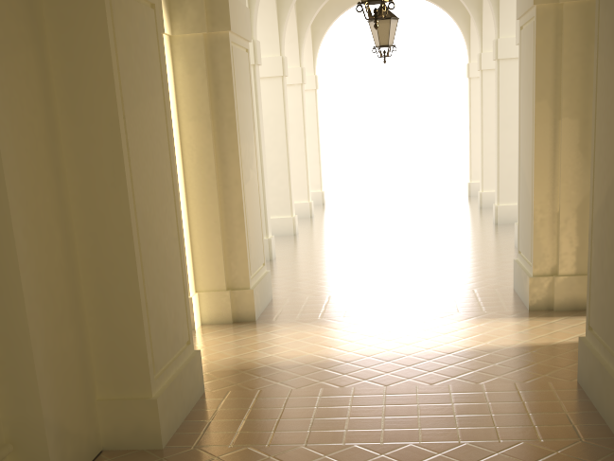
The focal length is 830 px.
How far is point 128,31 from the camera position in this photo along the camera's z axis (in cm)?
657

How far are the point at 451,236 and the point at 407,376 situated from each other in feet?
33.4

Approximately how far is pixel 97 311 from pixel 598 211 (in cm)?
412

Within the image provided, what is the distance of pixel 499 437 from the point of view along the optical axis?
6226mm

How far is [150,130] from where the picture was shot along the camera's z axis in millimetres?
6957

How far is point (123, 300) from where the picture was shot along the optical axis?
635 cm

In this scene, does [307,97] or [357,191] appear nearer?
[307,97]

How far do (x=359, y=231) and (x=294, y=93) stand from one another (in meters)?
5.38

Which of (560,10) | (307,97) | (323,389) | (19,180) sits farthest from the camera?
(307,97)

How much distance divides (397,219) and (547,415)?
599 inches

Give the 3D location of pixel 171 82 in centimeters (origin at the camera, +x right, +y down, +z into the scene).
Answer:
(-163, -175, 1041)

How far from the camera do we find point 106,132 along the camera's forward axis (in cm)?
621

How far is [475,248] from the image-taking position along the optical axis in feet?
52.2

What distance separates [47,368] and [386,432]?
2665mm

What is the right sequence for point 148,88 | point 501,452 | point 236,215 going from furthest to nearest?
point 236,215 > point 148,88 > point 501,452

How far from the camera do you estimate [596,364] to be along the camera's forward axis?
6.75 metres

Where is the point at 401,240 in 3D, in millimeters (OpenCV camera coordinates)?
(1988, 233, 17637)

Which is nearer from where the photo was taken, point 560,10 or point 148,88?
point 148,88

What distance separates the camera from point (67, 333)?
6014 mm

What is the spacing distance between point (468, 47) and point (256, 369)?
65.4 feet

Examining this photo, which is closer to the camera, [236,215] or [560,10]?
[560,10]

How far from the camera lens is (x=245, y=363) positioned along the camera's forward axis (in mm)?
8839

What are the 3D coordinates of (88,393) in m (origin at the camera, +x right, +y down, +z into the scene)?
(-1.70, 1.25, 6.29)
